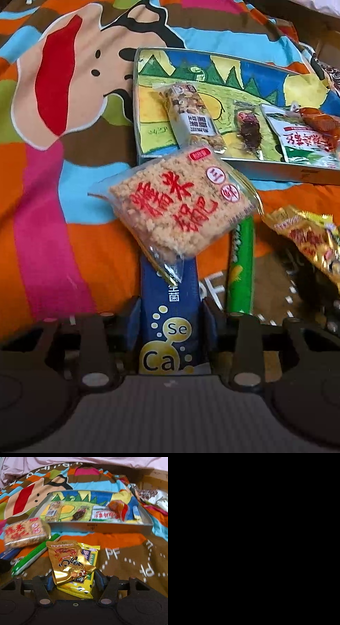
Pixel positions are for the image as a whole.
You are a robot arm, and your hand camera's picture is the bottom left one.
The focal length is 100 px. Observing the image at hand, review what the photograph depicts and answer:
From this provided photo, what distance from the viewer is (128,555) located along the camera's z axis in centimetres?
18.3

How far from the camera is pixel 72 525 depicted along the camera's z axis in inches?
9.77

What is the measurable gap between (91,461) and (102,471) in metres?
0.11

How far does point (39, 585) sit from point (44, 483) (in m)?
0.52

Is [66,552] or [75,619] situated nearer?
[75,619]

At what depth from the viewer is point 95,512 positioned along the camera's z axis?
313mm

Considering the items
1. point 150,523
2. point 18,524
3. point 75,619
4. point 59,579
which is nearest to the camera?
point 75,619

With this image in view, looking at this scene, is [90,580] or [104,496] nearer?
[90,580]

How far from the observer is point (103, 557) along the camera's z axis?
183mm

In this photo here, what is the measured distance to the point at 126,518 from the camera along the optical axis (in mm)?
256

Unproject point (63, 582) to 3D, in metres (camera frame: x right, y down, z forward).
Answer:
(-0.024, 0.049, 0.116)

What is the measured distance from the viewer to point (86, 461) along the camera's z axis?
534 mm

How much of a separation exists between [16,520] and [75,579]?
27.2 centimetres

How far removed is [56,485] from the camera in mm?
459

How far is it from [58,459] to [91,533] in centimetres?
63.4

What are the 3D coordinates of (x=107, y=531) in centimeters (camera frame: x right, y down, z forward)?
(5.9, -2.5, 25.1)

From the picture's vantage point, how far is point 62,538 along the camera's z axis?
23.9 cm
